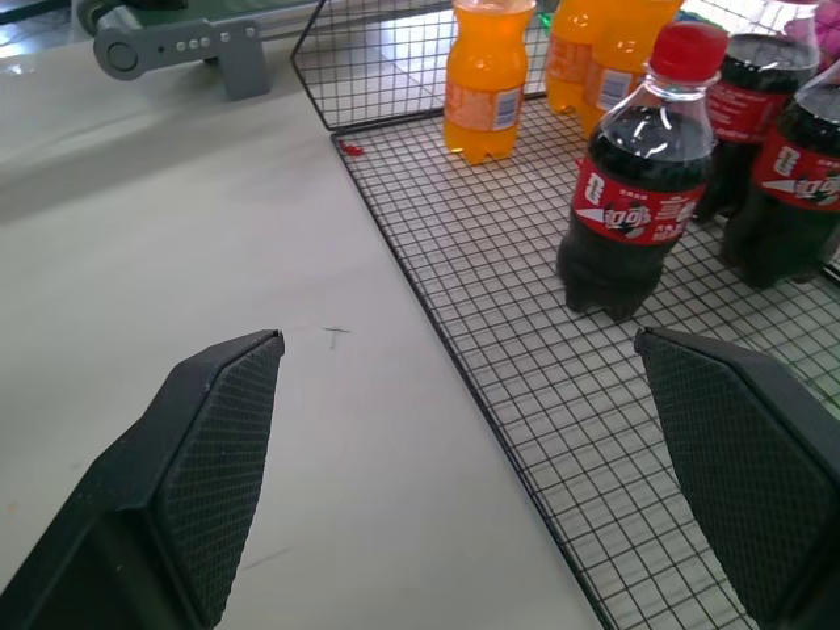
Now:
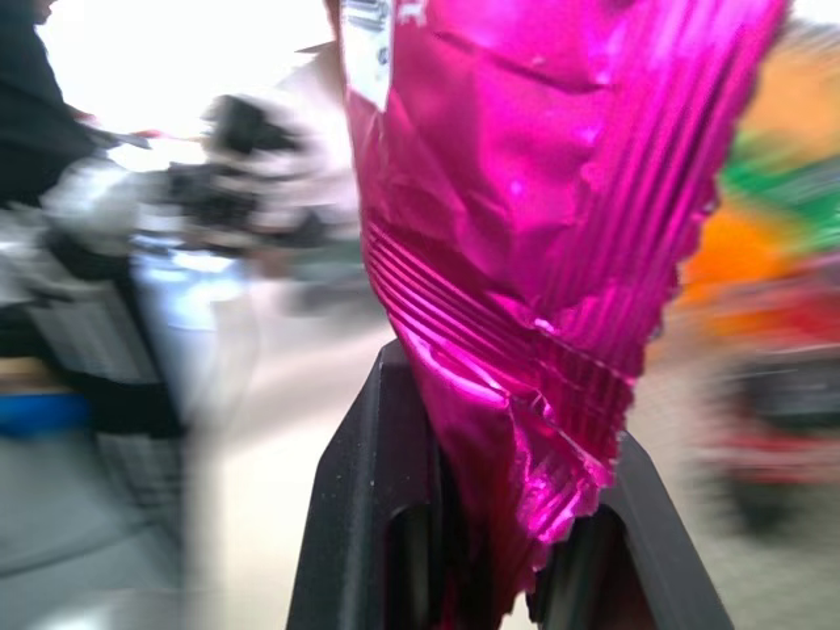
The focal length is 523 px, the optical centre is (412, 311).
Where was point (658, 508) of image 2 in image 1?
on the gripper
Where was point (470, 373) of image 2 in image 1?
moved
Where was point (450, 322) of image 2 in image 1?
moved
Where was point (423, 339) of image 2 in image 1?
moved
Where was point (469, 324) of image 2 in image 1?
moved
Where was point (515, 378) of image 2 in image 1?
moved
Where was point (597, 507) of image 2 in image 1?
on the gripper
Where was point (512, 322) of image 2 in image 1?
moved
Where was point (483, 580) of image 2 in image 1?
moved
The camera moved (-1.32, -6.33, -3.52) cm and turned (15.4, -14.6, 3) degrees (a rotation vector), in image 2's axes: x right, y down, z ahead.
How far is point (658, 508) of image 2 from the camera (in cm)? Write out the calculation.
Match in image 1: it moves with the camera, so can't triangulate
Depth ~ 6.2 cm
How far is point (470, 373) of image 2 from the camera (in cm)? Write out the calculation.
Match in image 1: it moved, so can't triangulate
Depth ~ 6.2 cm
